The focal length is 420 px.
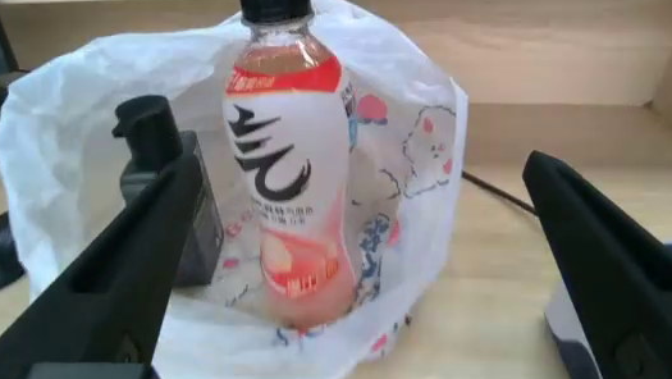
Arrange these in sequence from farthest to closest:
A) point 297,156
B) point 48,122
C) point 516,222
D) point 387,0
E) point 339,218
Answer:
1. point 387,0
2. point 516,222
3. point 48,122
4. point 339,218
5. point 297,156

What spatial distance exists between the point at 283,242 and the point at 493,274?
17.6cm

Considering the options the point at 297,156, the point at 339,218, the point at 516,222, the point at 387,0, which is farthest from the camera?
the point at 387,0

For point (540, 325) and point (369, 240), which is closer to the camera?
point (540, 325)

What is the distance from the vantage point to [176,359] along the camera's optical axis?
255mm

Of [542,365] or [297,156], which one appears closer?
[297,156]

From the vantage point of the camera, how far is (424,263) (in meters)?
0.280

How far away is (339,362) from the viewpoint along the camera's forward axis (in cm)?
24.7

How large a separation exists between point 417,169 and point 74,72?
273 millimetres

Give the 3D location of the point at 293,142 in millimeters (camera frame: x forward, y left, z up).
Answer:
(190, 19, 21)

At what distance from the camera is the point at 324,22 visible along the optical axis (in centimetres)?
31.8

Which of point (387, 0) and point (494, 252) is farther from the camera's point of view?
point (387, 0)

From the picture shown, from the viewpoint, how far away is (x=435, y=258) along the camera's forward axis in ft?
0.910

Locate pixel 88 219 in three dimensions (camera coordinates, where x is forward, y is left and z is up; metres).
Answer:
(0.296, 0.176, -0.022)

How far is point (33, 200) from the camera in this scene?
263 mm

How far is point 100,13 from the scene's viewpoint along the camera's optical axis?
510 millimetres

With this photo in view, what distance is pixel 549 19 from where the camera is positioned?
46.1 centimetres

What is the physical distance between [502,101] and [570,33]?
104mm

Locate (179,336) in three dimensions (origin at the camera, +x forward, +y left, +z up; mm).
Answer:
(269, 101, -95)

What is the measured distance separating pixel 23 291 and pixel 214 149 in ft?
0.640

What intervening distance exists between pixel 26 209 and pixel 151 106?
3.95 inches

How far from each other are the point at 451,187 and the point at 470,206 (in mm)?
111

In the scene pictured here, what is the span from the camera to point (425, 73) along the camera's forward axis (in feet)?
1.011
